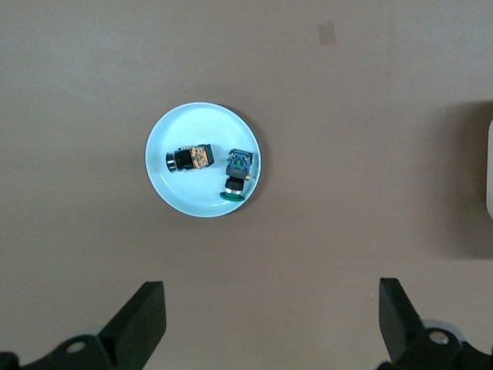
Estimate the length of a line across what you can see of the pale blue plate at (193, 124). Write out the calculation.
Real span ≈ 18.4 cm
Edges: (164, 199), (242, 121)
Apparent span = √((242 − 164)² + (199 − 121)²) = 110 px
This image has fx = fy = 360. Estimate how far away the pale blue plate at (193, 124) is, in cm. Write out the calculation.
Distance = focal length × real span ÷ apparent span = 360 × 18.4 ÷ 110 = 60.2 cm
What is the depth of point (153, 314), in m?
0.14
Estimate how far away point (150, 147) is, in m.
0.58
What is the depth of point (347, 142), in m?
0.57
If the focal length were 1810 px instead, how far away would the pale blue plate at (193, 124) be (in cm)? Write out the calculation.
Distance = focal length × real span ÷ apparent span = 1810 × 18.4 ÷ 110 = 302.8 cm
